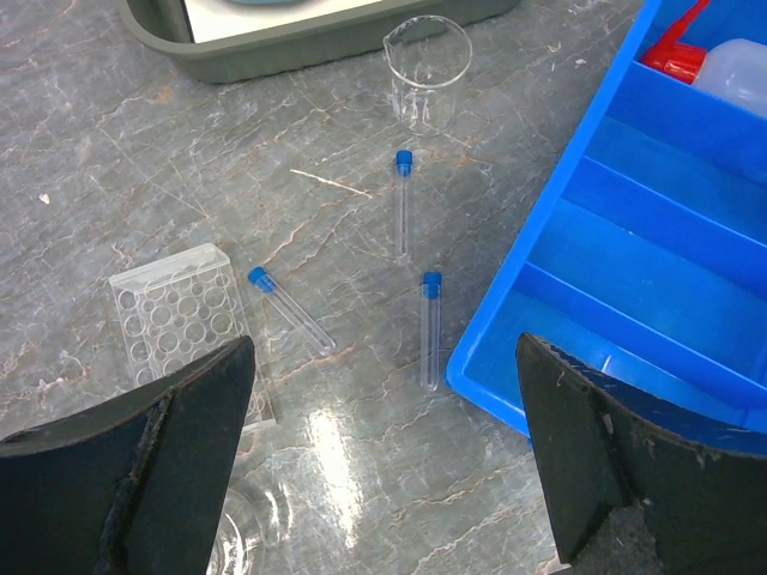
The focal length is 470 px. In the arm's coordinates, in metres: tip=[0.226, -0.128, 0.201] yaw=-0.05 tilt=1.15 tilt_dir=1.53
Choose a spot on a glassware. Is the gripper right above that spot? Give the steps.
Glassware: at (427, 50)
Where the gripper would land: (396, 387)
Offset right in the picture ≈ 0.028 m
Offset up in the picture ≈ 0.278 m
Picture right, in the arm's axes = (cos(yaw), sin(yaw)) = (cos(-0.05), sin(-0.05)) = (0.999, -0.050)
Picture up, in the arm's axes = (-sin(yaw), cos(yaw)) = (0.050, 0.999)
Move = offset right × picture right + offset up × picture up = 0.028 × (0.999, -0.050) + 0.278 × (0.050, 0.999) = (0.042, 0.276) m
Goal = tip + move = (0.226, -0.128) + (0.042, 0.276) = (0.268, 0.148) m
Length of the move = √(0.042² + 0.276²) = 0.279 m
Lined up (within 0.02 m)? 0.279 ≥ 0.02, so no
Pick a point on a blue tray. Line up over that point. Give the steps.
Blue tray: at (635, 266)
Where the gripper would land: (396, 387)
Offset right in the picture ≈ 0.176 m
Offset up in the picture ≈ 0.085 m
Picture right, in the arm's axes = (cos(yaw), sin(yaw)) = (cos(-0.05), sin(-0.05)) = (0.999, -0.050)
Picture up, in the arm's axes = (-sin(yaw), cos(yaw)) = (0.050, 0.999)
Move = offset right × picture right + offset up × picture up = 0.176 × (0.999, -0.050) + 0.085 × (0.050, 0.999) = (0.180, 0.076) m
Goal = tip + move = (0.226, -0.128) + (0.180, 0.076) = (0.406, -0.052) m
Length of the move = √(0.180² + 0.076²) = 0.195 m
Lined up before moving (within 0.02 m)? 0.195 ≥ 0.02, so no
